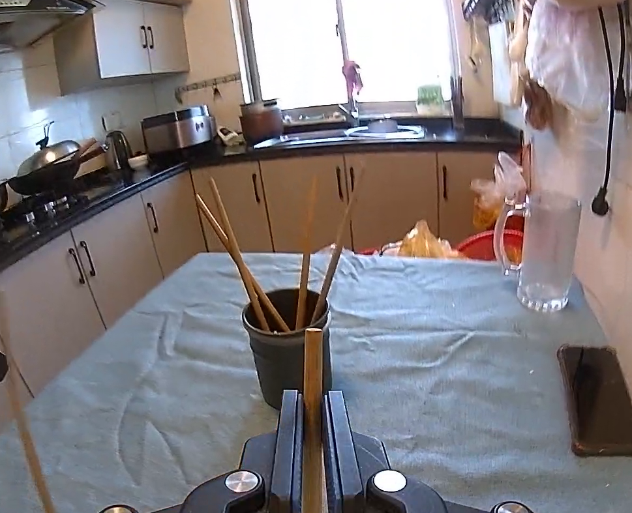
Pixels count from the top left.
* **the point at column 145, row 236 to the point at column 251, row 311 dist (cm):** 127
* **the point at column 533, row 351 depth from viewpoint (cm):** 41
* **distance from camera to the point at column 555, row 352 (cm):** 41
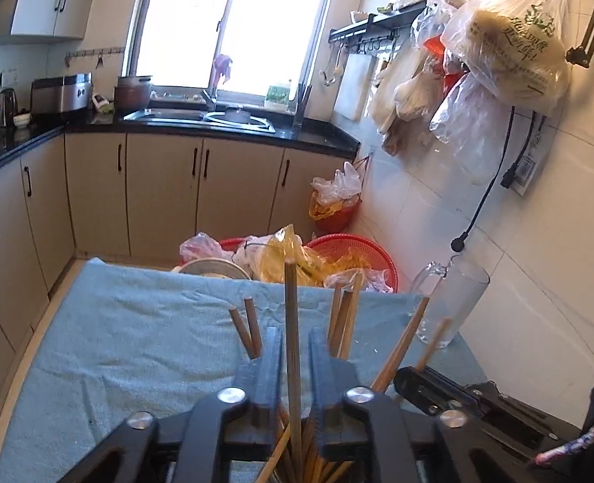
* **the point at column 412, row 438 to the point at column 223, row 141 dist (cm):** 133
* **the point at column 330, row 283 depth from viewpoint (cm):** 85
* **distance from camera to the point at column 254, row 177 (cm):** 136
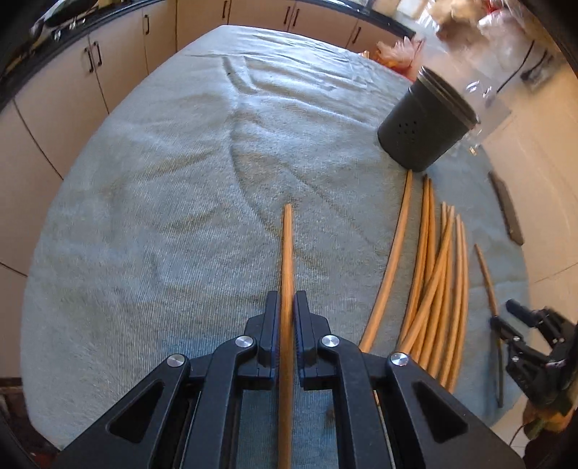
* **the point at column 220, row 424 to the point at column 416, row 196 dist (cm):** 24
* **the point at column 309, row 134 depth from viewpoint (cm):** 19
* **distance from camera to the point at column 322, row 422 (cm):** 10
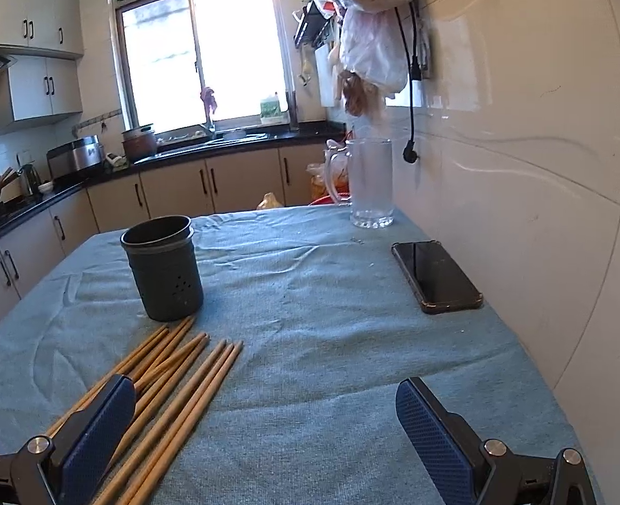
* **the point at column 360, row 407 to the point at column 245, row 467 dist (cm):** 10
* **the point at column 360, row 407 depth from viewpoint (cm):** 22
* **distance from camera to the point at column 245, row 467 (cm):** 17
